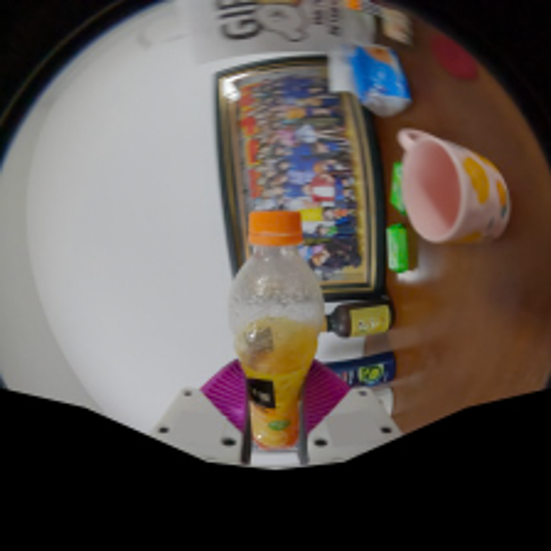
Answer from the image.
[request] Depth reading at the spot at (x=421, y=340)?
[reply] 0.297 metres
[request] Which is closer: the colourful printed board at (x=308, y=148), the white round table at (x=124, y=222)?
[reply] the colourful printed board
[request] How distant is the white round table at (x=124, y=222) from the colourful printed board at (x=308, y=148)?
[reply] 0.566 metres
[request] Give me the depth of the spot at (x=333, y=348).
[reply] 0.615 metres
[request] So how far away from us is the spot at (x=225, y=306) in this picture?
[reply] 0.585 metres
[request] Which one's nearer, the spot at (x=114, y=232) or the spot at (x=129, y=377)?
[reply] the spot at (x=114, y=232)
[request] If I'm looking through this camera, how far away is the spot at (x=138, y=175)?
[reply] 0.482 metres
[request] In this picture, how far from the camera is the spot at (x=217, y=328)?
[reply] 0.609 metres
